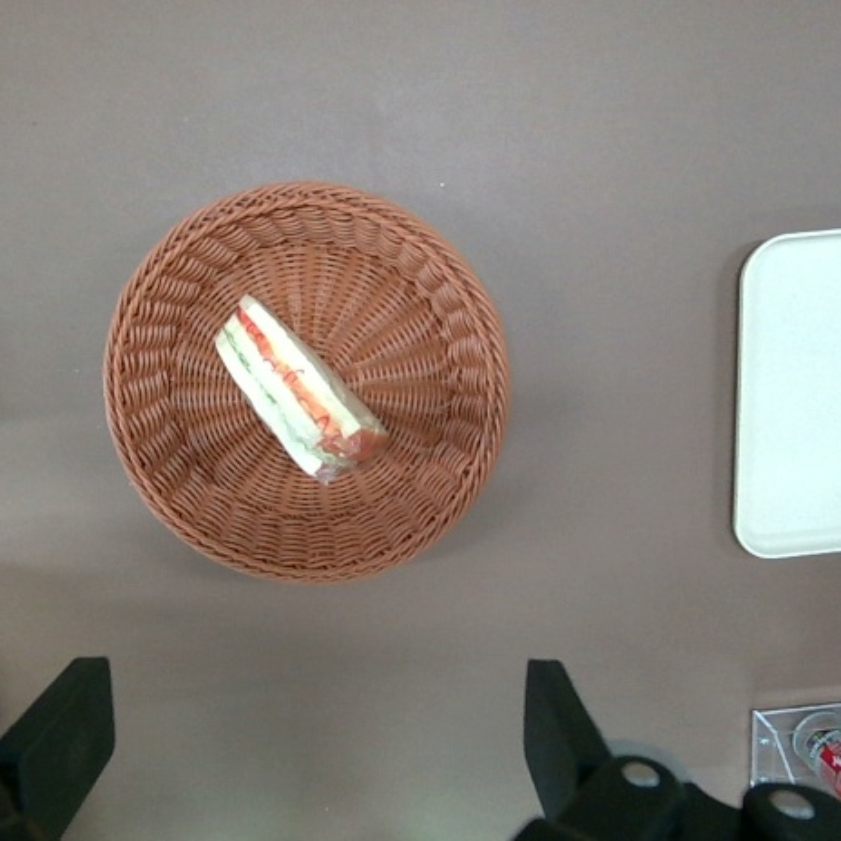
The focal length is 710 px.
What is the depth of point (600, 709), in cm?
63.7
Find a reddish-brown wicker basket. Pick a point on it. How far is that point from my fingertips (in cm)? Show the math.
Where the fingertips would meet: pixel (324, 669), depth ≈ 16.3 cm
Reddish-brown wicker basket: pixel (345, 267), depth ≈ 52.7 cm
Ahead = object depth − fingertip depth = 52.7 − 16.3 = 36.4 cm
Right of the fingertips ≈ -1.1 cm
Down from the fingertips ≈ -18.5 cm
Total distance = √(ahead² + right² + down²) = √(36.4² + (-1.1)² + (-18.5)²) = 40.8 cm
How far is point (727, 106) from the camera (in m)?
0.517
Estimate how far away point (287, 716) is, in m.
0.634
